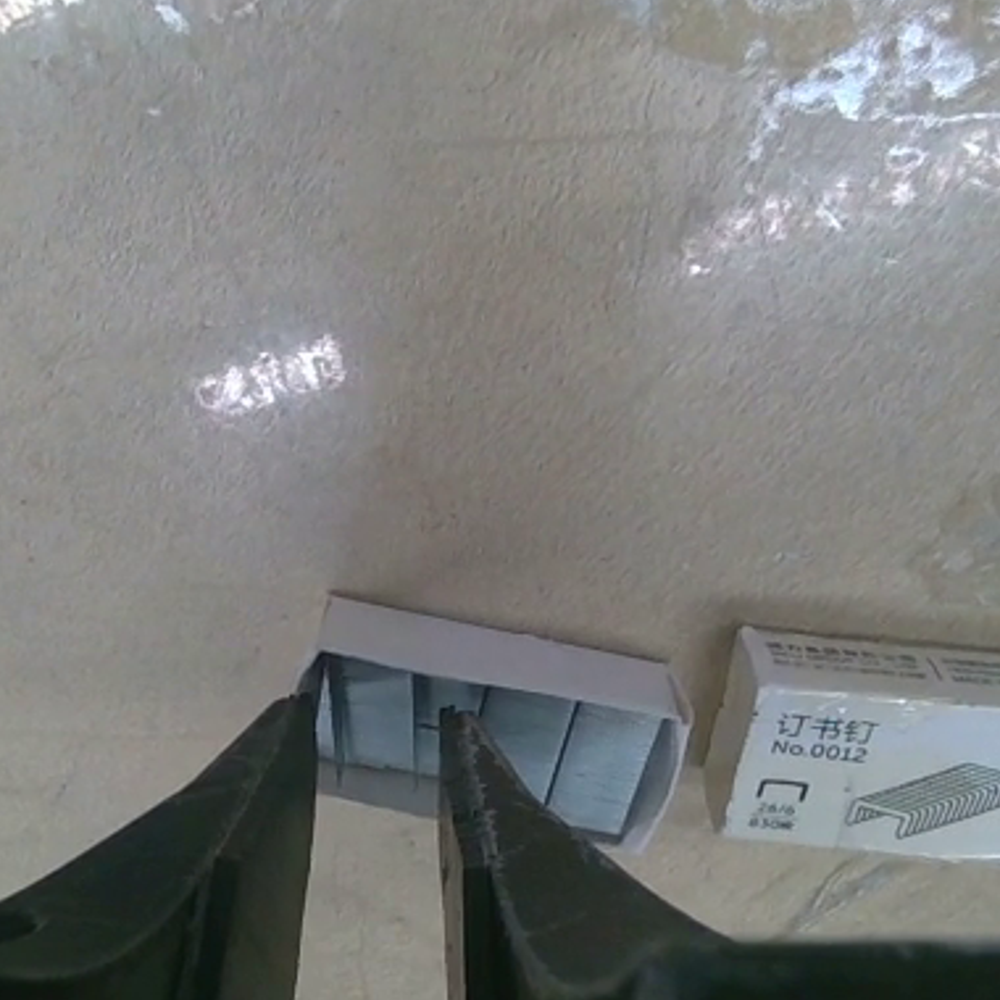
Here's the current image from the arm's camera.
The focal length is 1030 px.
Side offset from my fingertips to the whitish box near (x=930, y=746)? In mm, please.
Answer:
77 mm right.
